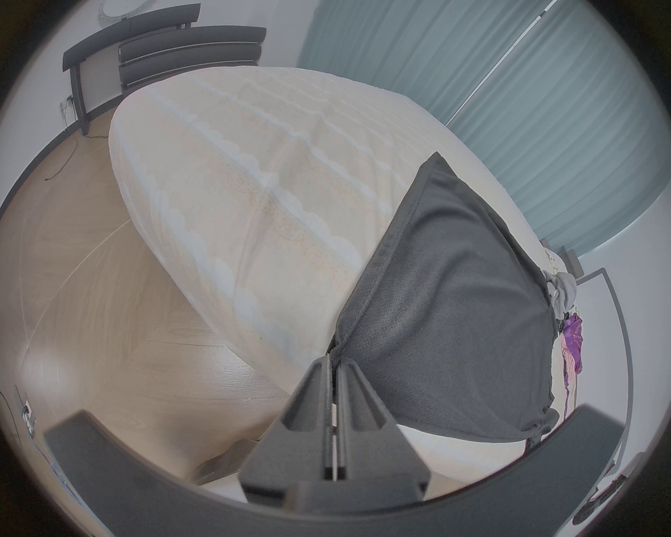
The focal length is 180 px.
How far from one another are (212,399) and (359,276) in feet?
1.676

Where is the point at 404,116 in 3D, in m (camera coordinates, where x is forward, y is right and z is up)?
(0.433, 0.211, 0.465)

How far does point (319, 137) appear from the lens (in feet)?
0.617

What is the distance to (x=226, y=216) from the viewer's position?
0.113 m

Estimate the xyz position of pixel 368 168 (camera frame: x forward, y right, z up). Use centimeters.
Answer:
(19.7, 3.9, 12.0)

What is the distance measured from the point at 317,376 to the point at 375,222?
0.440 feet

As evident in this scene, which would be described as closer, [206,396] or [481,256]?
[481,256]

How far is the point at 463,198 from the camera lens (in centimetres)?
26.5

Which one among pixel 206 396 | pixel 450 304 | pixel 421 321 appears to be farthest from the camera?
pixel 206 396

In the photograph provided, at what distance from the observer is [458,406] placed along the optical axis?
0.112 metres

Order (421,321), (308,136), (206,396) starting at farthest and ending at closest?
(206,396)
(308,136)
(421,321)

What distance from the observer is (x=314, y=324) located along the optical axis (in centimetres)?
11.0

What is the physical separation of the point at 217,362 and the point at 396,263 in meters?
0.494

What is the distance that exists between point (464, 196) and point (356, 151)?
213mm

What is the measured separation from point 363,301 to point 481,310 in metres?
0.157

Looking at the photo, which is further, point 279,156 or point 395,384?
point 279,156

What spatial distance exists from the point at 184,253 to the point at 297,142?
6.02 inches

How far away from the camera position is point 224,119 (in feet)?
0.477

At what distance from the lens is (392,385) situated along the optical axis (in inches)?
4.14

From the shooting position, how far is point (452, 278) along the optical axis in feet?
0.550

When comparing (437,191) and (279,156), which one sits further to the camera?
(437,191)

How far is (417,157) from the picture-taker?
285mm

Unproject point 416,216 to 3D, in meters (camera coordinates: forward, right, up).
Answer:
(0.184, 0.089, 0.057)
